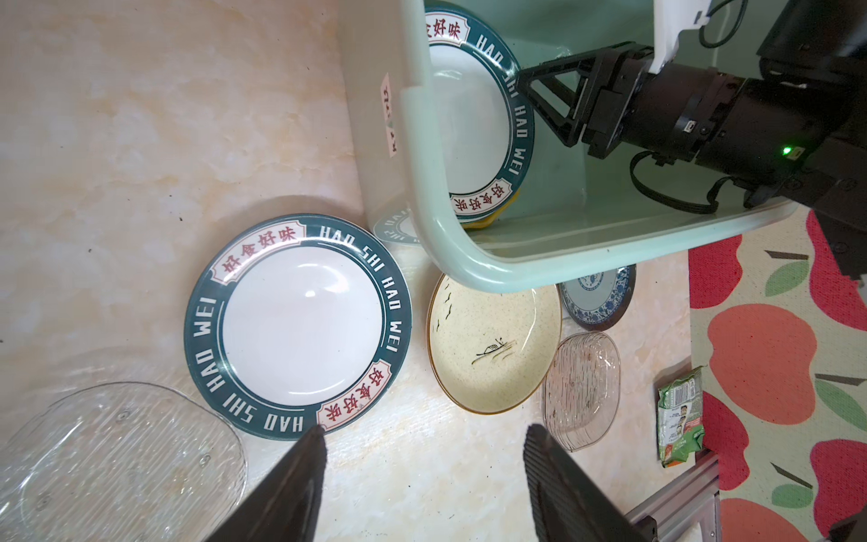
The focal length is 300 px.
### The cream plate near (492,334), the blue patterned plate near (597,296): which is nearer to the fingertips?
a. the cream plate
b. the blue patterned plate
a. the cream plate

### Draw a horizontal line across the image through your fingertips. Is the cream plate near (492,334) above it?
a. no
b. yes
b. yes

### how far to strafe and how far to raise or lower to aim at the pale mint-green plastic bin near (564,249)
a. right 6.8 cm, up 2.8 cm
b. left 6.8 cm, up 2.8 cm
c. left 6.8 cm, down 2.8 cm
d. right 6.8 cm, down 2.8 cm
a. right 6.8 cm, up 2.8 cm

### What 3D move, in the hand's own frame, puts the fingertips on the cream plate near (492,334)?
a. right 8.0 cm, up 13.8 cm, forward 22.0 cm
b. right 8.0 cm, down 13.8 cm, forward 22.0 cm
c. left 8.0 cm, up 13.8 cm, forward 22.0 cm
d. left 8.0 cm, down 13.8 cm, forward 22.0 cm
b. right 8.0 cm, down 13.8 cm, forward 22.0 cm

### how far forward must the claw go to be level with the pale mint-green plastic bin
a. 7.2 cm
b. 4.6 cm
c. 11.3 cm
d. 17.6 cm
a. 7.2 cm

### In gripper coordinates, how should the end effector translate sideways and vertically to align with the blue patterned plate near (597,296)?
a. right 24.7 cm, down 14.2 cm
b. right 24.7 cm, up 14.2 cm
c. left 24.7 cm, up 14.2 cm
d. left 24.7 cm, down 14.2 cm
a. right 24.7 cm, down 14.2 cm

